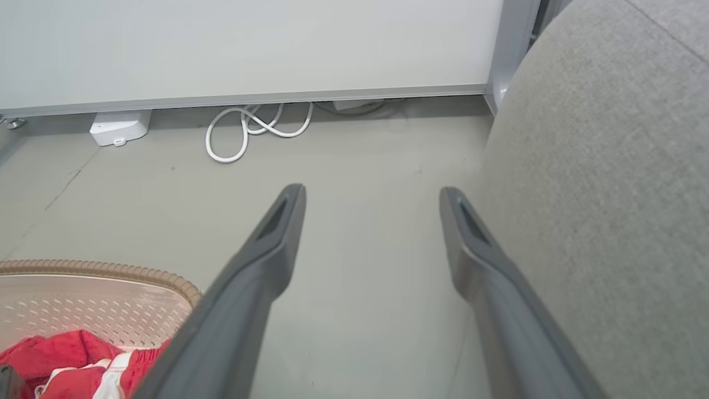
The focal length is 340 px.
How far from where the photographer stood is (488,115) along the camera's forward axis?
2.067 feet

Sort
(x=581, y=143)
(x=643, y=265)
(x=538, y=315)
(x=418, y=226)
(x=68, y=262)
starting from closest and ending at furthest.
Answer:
(x=538, y=315), (x=643, y=265), (x=581, y=143), (x=68, y=262), (x=418, y=226)

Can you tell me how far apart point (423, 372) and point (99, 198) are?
0.57 meters

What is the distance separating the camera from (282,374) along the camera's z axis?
378mm

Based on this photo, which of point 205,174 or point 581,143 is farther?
point 205,174

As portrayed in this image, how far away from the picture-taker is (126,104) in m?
0.62

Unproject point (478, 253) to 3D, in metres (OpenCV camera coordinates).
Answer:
(0.029, 0.012, 0.078)

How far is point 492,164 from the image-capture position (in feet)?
0.94

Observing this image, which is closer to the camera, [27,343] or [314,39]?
[27,343]

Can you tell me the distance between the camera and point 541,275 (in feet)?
0.61

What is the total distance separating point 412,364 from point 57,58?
717 millimetres

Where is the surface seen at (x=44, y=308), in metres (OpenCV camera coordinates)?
(-0.307, 0.107, 0.346)

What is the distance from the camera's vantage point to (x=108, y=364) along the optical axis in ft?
1.10

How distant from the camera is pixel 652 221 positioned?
0.12 m

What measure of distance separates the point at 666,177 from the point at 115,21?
0.67m

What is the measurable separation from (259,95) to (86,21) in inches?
10.65

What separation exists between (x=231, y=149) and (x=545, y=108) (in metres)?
0.55

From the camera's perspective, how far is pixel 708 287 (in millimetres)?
94

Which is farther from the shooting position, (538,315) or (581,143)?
(581,143)

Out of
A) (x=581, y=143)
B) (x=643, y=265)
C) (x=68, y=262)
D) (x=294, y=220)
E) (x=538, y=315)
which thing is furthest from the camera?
(x=68, y=262)

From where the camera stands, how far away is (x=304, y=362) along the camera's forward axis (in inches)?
15.11

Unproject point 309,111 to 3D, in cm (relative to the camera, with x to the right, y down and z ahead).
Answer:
(-9.0, -17.5, 66.7)

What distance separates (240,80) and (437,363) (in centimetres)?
51.6
